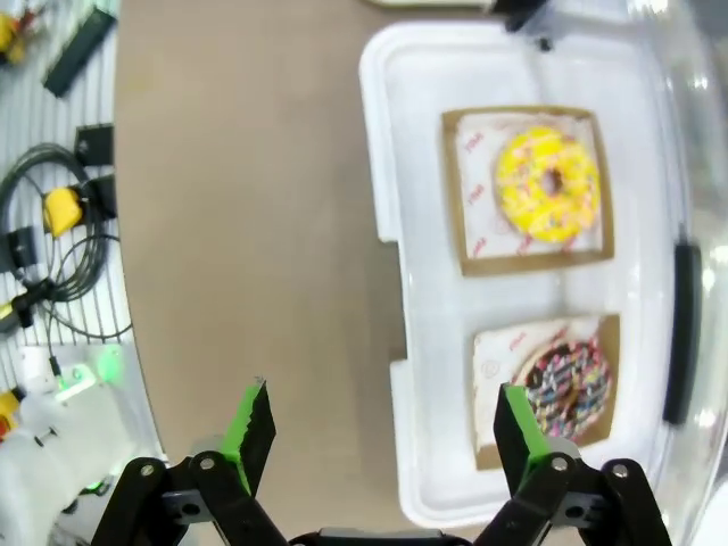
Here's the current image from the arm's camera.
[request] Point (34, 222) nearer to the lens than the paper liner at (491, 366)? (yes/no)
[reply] No
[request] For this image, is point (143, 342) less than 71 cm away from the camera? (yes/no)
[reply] Yes
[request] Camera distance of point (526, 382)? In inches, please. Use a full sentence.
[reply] The camera sees point (526, 382) at a depth of 12.8 in.
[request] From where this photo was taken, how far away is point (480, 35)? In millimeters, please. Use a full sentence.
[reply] The estimated depth of point (480, 35) from the camera is 297 mm.
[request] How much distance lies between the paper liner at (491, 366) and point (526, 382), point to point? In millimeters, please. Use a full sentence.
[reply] A string stretched from the paper liner at (491, 366) to point (526, 382) would measure 34 mm.
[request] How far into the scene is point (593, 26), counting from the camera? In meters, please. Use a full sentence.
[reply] In camera coordinates, point (593, 26) has a depth of 0.296 m.
